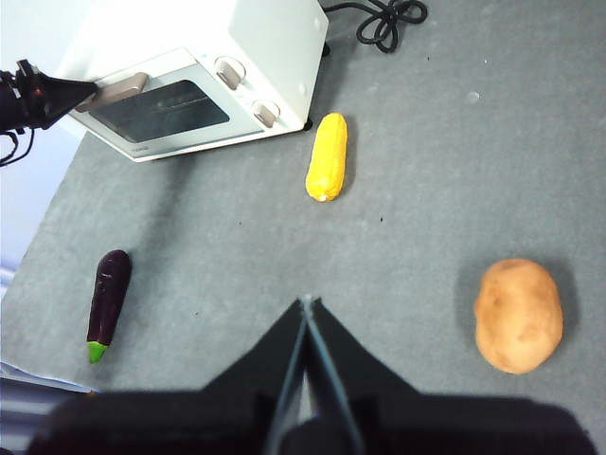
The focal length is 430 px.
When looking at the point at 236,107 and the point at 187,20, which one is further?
the point at 236,107

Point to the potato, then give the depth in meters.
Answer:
(518,315), 0.325 meters

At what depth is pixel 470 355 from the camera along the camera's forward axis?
0.386 meters

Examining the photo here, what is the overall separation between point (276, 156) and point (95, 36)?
315 millimetres

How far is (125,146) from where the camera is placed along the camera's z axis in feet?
2.386

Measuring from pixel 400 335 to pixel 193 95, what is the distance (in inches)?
15.46

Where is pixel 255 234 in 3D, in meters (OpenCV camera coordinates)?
(-0.076, 0.012, 0.581)

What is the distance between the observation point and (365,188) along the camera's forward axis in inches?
20.55

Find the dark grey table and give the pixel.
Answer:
(407,236)

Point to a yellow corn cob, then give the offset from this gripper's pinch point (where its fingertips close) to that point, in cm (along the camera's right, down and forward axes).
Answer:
(327,155), offset (2.1, -11.3, 39.3)

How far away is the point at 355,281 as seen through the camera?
47.5 cm

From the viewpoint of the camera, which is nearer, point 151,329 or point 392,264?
point 392,264

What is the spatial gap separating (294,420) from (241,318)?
44.1 centimetres

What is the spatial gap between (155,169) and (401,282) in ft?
1.709

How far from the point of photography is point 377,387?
8.1 cm

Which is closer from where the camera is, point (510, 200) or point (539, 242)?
point (539, 242)

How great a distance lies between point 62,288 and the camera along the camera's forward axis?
29.58 inches

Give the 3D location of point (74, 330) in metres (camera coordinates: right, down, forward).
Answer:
(-0.377, 0.166, 0.685)

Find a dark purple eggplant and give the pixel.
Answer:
[109, 300]

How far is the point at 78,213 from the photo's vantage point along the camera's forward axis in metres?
0.840

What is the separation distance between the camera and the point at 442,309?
0.415m
